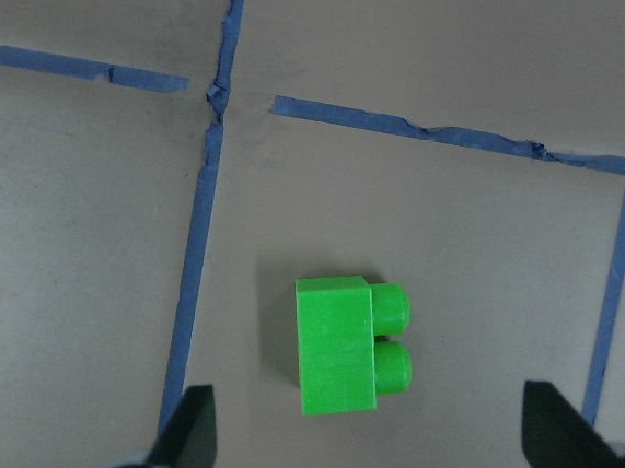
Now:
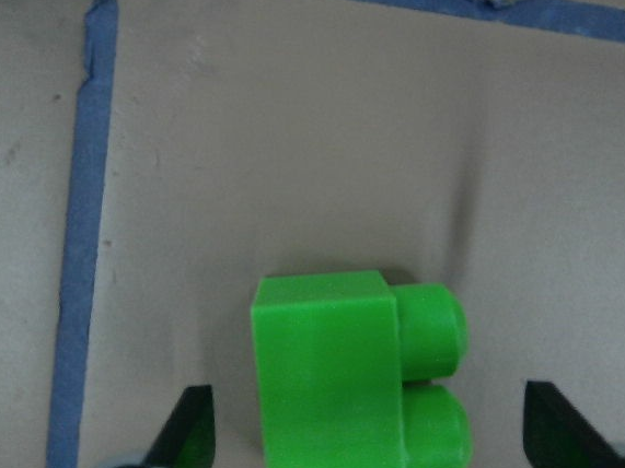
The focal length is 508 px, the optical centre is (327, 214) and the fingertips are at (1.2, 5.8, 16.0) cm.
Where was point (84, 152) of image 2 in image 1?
[199, 206]
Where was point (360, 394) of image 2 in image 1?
[351, 340]
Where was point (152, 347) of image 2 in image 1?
[232, 318]
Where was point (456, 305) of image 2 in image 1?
[404, 295]
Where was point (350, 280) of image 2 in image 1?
[346, 281]
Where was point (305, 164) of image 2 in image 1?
[322, 215]
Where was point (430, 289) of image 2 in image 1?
[390, 285]
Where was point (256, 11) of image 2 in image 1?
[298, 132]
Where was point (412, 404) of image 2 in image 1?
[378, 348]
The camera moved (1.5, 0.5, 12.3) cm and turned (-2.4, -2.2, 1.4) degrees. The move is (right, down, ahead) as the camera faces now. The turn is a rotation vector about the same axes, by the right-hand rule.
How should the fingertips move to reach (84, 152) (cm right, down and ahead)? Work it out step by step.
Match in image 1: (199, 206)
Lens distortion: small
Without the rotation = (199, 206) rotated by (2.4, 2.2, -1.4) degrees = (219, 188)
Shift in x = 219 − 84 = 135 px
Pixels from centre = 219 − 327 = -108 px
Depth = (focal length × move right − pixels from centre × move ahead) ÷ shift = (508 × 1.5 − (-108) × 12.3) ÷ 135 = (762 − (-1328.4)) ÷ 135 = 2090.4 ÷ 135 = 15.5 cm
Right of the camera = (x − centre x) × depth ÷ focal length = (84 − 327) × 15.5 ÷ 508 = -7.4 cm
Down from the camera = (y − centre y) × depth ÷ focal length = (152 − 214) × 15.5 ÷ 508 = -1.9 cm
Offset = (right, down, depth) − fingertips = (-7.4, -1.9, 15.5) − (1.2, 5.8, 16.0) = (-8.6, -7.7, -0.5) cm
If I closed now, would that point be between the fingertips? no
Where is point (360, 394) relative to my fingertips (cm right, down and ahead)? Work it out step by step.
Match in image 1: (351, 340)
Lens distortion: small
Without the rotation = (351, 340) rotated by (2.4, 2.2, -1.4) degrees = (373, 317)
Shift in y = 317 − 394 = -77 px
Pixels from centre = 317 − 214 = 103 px
Depth = (focal length × move down − pixels from centre × move ahead) ÷ shift = (508 × 0.5 − 103 × 12.3) ÷ (-77) = (254 − 1266.9) ÷ (-77) = -1012.9 ÷ (-77) = 13.2 cm
Right of the camera = (x − centre x) × depth ÷ focal length = (360 − 327) × 13.2 ÷ 508 = 0.9 cm
Down from the camera = (y − centre y) × depth ÷ focal length = (394 − 214) × 13.2 ÷ 508 = 4.7 cm
Offset = (right, down, depth) − fingertips = (0.9, 4.7, 13.2) − (1.2, 5.8, 16.0) = (-0.3, -1.1, -2.8) cm
If I closed now, would that point be between the fingertips? maybe
